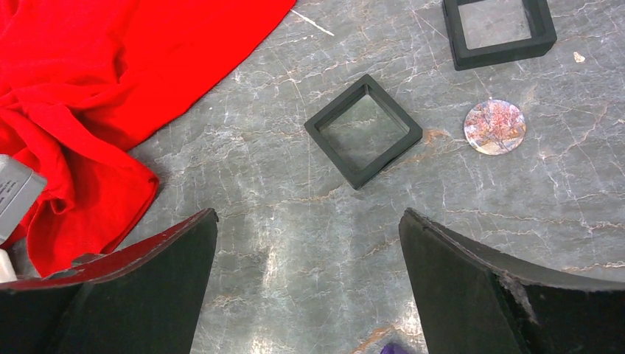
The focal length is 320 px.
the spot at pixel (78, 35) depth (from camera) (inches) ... 14.6
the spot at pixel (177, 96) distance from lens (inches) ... 12.6
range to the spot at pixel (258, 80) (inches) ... 12.2
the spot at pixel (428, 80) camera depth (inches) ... 10.7
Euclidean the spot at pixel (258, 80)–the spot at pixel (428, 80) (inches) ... 6.2
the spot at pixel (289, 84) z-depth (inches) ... 11.9
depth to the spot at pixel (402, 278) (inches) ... 9.6
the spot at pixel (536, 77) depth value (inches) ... 9.9
